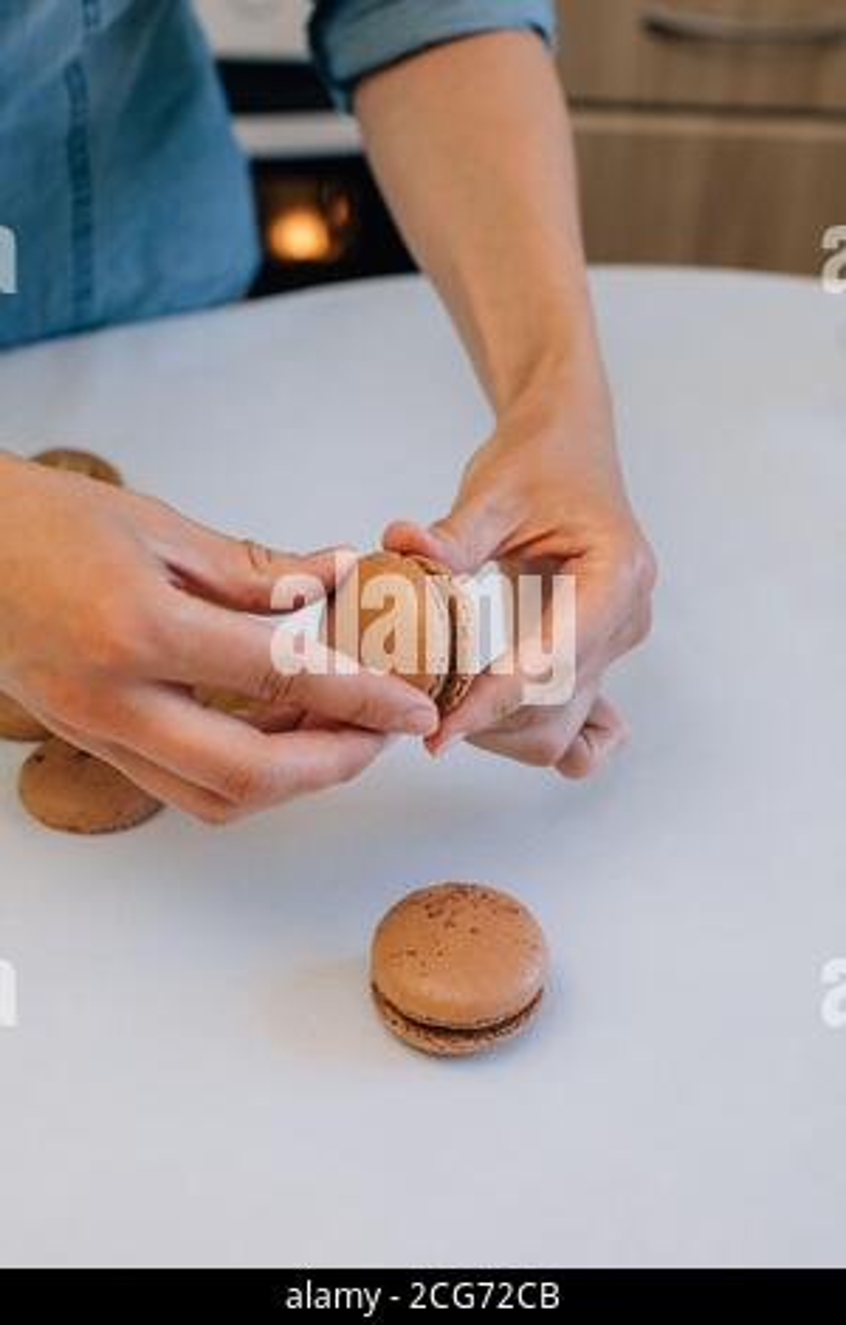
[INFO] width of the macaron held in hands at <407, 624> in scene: 0.042 metres
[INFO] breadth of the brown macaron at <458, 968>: 0.046 metres
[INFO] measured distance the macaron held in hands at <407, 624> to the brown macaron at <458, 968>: 0.090 metres
